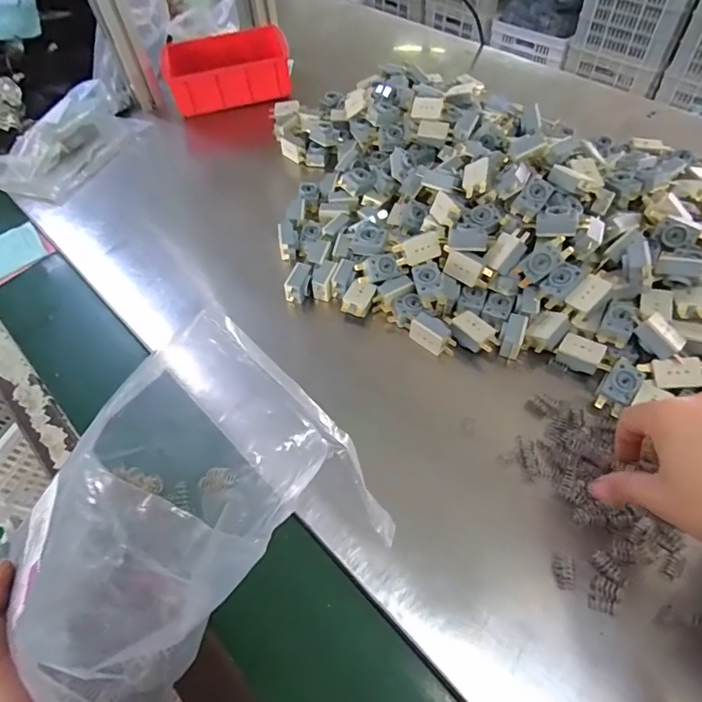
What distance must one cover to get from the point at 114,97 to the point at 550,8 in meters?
2.038

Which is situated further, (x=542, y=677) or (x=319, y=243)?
(x=319, y=243)

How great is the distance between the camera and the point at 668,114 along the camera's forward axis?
0.719m

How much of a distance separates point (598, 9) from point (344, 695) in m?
2.394

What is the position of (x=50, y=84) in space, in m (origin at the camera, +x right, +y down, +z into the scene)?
(-0.574, -0.508, 0.904)

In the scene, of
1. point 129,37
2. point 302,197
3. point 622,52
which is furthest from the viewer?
point 622,52

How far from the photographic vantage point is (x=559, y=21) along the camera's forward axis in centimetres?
203.5

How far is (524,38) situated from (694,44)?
688mm

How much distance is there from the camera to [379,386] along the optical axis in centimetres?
57.3

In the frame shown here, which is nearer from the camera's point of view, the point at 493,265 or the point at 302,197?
the point at 493,265

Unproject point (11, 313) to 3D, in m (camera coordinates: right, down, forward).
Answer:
(-0.412, -0.045, 0.575)

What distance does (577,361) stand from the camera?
1.483 ft

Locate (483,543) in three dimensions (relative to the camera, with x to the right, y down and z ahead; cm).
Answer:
(14.2, 20.6, 50.8)

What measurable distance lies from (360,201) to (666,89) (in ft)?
6.231

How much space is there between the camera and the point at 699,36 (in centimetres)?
167.0

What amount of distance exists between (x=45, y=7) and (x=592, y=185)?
1181 mm

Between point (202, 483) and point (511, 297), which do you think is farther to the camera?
point (511, 297)

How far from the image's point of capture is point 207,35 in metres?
0.850

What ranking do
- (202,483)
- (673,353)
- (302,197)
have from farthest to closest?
(302,197), (673,353), (202,483)

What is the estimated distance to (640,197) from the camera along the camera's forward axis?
522 mm

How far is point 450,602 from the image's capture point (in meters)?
0.511

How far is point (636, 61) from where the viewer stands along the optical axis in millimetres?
1845

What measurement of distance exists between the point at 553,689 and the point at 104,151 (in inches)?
34.74
